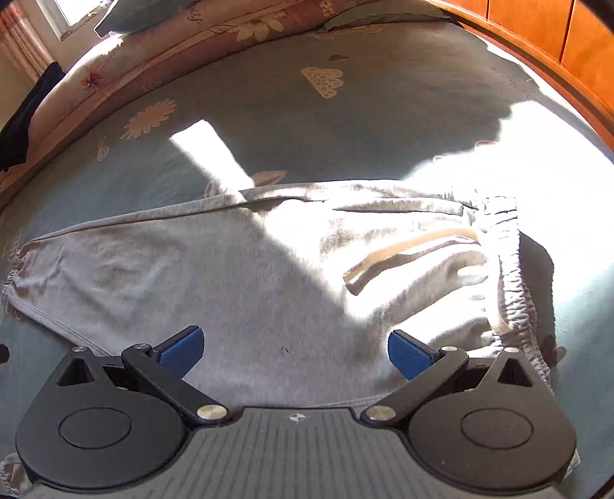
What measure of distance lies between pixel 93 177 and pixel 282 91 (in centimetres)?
43.2

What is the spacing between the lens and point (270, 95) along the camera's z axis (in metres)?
0.451

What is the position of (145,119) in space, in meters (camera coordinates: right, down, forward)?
(-0.351, -0.334, 0.535)

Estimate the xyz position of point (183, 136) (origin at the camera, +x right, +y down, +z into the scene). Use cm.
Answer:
(-20.6, -22.9, 45.3)

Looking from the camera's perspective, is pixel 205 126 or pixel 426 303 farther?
pixel 205 126

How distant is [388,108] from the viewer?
37.5 centimetres

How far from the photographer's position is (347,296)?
0.259 metres

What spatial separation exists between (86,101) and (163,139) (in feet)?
1.429

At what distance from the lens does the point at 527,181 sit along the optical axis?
27.7cm

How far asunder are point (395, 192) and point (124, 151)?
53.6 cm

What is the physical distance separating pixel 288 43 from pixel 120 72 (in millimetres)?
468

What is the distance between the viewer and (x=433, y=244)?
0.255 m

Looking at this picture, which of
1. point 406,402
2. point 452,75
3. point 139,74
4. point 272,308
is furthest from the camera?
point 139,74

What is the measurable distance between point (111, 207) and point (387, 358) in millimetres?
472

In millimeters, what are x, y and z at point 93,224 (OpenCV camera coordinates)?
(-349, -67, 395)

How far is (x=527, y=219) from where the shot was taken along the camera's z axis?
0.842 ft

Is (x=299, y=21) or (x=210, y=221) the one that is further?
(x=299, y=21)

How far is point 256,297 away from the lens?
0.919 ft

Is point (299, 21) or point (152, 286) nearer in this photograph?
point (152, 286)

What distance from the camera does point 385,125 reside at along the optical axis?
14.17 inches

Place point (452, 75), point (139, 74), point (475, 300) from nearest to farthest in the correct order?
1. point (475, 300)
2. point (452, 75)
3. point (139, 74)

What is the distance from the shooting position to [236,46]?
1.970 ft

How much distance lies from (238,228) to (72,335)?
0.292 meters
